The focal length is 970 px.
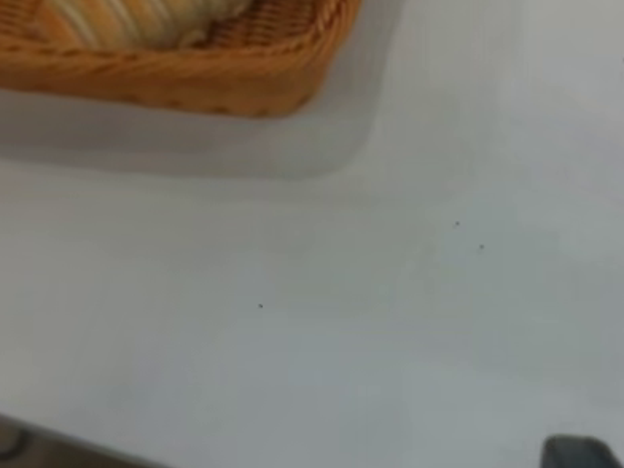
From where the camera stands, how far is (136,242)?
48.0 centimetres

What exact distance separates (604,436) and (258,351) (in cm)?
15.9

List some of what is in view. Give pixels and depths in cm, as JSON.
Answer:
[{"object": "basket", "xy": [69, 56], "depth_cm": 42.6}]

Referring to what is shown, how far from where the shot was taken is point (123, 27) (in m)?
0.469

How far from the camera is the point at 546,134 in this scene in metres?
0.493

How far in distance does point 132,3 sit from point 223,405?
0.196 meters

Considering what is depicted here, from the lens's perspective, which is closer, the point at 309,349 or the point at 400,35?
the point at 309,349

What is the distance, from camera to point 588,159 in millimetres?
484

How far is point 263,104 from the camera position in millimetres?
478

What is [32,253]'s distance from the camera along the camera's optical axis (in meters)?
0.481

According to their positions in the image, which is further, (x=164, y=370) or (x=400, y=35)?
(x=400, y=35)

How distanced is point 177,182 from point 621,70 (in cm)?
23.7

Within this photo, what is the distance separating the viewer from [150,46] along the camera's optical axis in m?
0.481

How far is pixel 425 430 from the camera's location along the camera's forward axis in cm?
42.6

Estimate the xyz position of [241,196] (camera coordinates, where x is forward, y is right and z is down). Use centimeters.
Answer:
(48.8, -3.6, -1.9)

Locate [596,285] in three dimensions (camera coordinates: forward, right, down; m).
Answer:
(0.452, 0.133, 0.024)
